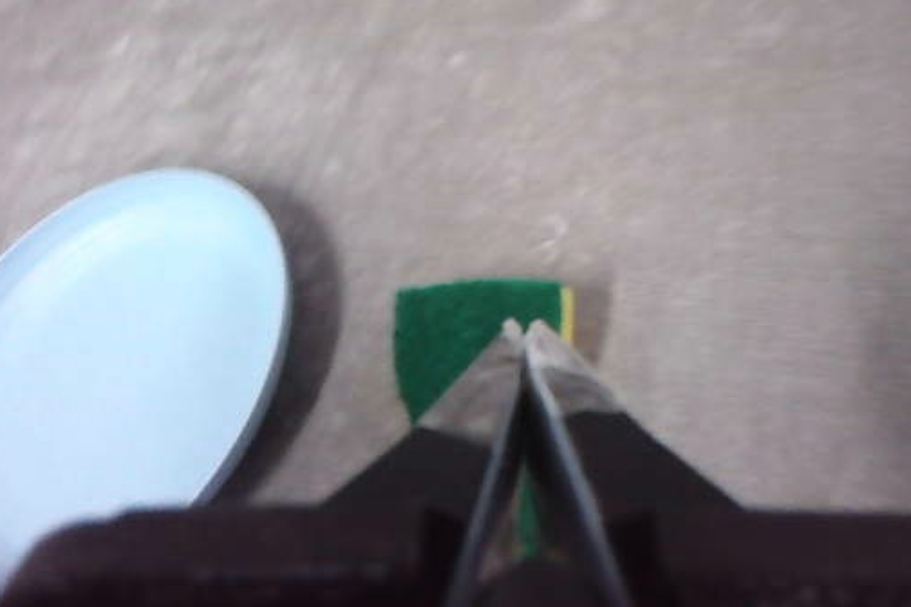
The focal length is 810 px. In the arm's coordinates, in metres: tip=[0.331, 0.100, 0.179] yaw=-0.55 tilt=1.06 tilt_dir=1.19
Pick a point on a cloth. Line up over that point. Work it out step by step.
Cloth: at (460, 331)
Where the gripper would land: (676, 588)
Error right in the image ≈ -0.064 m
Error up in the image ≈ 0.082 m
Image right, in the arm's axes = (cos(yaw), sin(yaw)) = (cos(-0.55), sin(-0.55)) = (0.853, -0.523)
Image up, in the arm's axes = (-sin(yaw), cos(yaw)) = (0.523, 0.853)
Move = error right × image right + error up × image up = -0.064 × (0.853, -0.523) + 0.082 × (0.523, 0.853) = (-0.012, 0.103) m
New position = tip + move = (0.331, 0.100) + (-0.012, 0.103) = (0.319, 0.203) m
Distance to move = √((-0.012)² + 0.103²) = 0.104 m
Lined up before the move (within 0.02 m)? 0.104 ≥ 0.02, so no
